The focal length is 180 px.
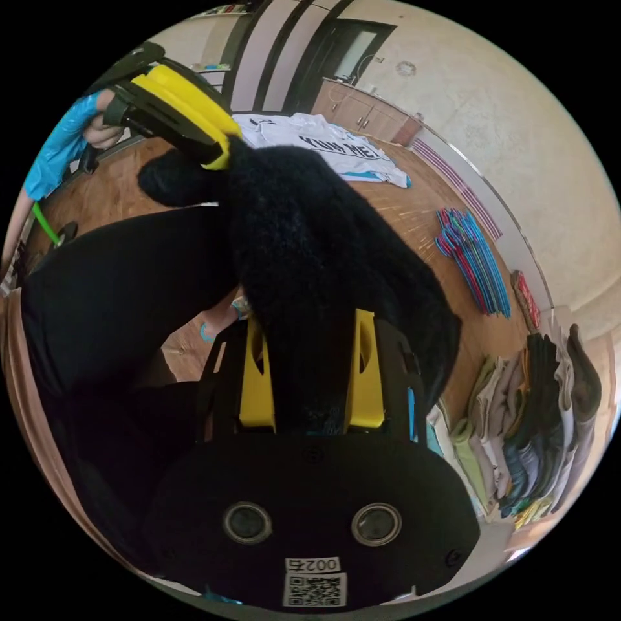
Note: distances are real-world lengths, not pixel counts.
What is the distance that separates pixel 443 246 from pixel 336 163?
40.4 cm

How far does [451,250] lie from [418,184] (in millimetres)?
545

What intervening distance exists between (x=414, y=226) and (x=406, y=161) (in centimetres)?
95.0

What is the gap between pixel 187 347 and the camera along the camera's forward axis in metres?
0.654

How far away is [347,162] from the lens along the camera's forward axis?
45.6 cm

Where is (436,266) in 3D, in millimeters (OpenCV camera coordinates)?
(333, -128, 412)

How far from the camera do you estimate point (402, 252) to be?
288mm

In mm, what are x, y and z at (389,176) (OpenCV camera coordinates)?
(270, -484, 497)

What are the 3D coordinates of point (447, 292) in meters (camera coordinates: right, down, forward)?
(0.349, -0.057, 0.392)

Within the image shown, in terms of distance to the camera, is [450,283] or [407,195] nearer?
[450,283]

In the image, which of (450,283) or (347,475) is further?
(450,283)

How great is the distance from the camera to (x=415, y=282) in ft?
0.881

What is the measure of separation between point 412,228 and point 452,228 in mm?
126

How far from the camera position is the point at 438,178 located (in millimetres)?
1102

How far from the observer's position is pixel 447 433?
10.33 inches

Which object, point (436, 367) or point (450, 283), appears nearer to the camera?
point (436, 367)

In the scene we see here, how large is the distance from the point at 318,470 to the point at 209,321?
0.650 meters

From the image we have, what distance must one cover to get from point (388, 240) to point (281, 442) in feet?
1.063

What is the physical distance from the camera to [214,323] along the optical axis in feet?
1.972

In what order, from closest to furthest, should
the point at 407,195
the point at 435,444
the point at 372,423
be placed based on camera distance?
1. the point at 372,423
2. the point at 435,444
3. the point at 407,195

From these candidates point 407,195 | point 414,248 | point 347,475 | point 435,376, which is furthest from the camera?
point 407,195

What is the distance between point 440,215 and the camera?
57.3 cm

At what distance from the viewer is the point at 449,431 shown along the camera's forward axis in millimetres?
264
